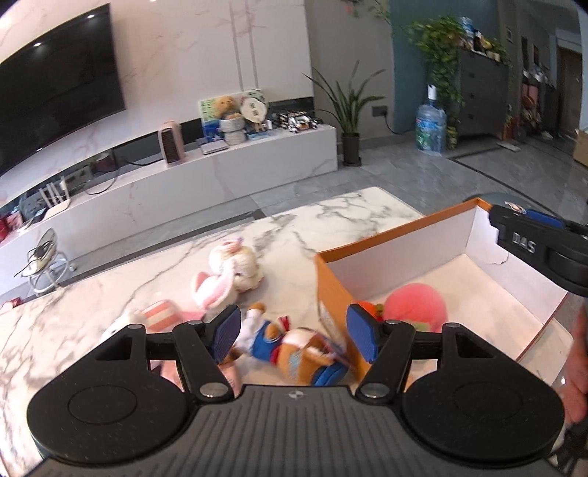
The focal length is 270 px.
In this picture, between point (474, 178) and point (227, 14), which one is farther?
point (474, 178)

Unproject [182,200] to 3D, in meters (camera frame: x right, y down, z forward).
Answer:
(-0.630, -0.250, 1.424)

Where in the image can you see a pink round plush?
(417, 303)

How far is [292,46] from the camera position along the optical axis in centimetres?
142.4

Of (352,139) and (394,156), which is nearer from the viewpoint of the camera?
(352,139)

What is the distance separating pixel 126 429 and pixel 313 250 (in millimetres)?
445

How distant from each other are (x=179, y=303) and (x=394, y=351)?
15.53 inches

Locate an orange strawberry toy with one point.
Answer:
(368, 306)

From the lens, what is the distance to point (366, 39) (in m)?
1.569

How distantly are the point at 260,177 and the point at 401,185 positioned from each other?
84.2cm

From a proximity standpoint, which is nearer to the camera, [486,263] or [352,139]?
[486,263]

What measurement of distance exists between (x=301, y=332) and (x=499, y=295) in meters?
0.322

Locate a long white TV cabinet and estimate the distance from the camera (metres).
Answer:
(221, 173), 1.444 metres

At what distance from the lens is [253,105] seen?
4.837 ft

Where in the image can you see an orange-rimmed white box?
[397, 240]

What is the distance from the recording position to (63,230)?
1.141 metres

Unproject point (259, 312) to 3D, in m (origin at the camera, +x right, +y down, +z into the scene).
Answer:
(-0.041, 0.075, 0.302)

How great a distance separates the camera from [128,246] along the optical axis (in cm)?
130.8

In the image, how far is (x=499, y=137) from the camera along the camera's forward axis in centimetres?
237.4

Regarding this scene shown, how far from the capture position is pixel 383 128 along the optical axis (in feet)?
6.812

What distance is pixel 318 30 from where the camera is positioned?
56.53 inches

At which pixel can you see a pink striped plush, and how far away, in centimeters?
(162, 316), 28.3 centimeters
